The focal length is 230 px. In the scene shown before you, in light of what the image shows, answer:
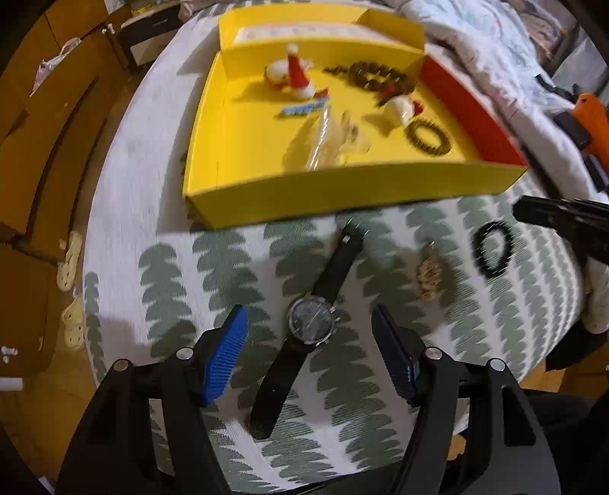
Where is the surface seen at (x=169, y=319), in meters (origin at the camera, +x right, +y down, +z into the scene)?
(-0.114, 0.060, 0.167)

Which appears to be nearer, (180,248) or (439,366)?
(439,366)

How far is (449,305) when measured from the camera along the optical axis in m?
0.185

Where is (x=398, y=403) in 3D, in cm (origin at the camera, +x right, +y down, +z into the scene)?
(7.8, 13.1, 15.6)

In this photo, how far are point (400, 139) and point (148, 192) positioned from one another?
27.4cm

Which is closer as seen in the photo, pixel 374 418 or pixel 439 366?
pixel 439 366

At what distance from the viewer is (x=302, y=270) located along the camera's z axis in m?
0.193

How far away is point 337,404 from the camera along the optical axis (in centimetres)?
15.5

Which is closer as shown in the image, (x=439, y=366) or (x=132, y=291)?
(x=439, y=366)

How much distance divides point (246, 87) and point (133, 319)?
1.007ft

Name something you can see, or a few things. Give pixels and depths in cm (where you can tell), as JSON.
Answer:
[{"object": "black beaded bracelet", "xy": [492, 248]}, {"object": "yellow tray", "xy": [335, 190], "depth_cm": 16.8}, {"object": "black-strapped wristwatch", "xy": [310, 322], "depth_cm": 17.7}, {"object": "small gold chain", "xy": [429, 275]}]

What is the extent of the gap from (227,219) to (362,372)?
0.535ft

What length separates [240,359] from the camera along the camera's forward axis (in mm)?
164

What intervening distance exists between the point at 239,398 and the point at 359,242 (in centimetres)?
16.1

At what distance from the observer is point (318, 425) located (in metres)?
0.146

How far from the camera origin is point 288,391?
5.11 inches

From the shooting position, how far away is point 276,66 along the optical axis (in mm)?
217

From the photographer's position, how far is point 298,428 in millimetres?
143
